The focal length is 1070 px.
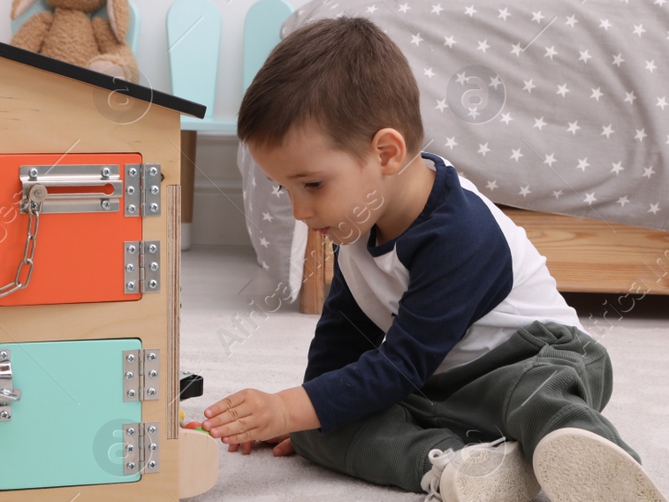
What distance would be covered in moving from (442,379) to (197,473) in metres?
0.26

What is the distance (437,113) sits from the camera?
162 centimetres

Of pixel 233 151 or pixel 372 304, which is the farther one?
pixel 233 151

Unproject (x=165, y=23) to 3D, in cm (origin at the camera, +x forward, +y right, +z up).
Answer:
(263, -42, 56)

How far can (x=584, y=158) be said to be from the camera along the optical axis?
64.0 inches

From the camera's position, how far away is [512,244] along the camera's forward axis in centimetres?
105

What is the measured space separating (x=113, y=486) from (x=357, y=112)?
37cm

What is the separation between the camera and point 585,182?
1626 millimetres

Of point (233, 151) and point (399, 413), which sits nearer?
point (399, 413)

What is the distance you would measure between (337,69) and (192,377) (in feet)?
1.01

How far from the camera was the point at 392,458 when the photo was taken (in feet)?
3.14

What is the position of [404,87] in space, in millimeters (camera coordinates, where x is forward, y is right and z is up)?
(949, 61, 144)

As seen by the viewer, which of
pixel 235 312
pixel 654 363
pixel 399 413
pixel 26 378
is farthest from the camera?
pixel 235 312

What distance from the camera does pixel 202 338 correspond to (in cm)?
155

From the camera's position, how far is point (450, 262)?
0.95 meters

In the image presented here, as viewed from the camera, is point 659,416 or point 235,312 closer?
point 659,416

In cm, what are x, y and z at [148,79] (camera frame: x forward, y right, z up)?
(266, -46, 43)

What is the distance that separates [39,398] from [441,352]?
14.0 inches

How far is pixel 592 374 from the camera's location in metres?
0.97

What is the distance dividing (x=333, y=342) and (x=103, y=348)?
32cm

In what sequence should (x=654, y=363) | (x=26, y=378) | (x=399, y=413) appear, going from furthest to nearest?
(x=654, y=363)
(x=399, y=413)
(x=26, y=378)

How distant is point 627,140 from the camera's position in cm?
162

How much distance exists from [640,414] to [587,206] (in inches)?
19.7
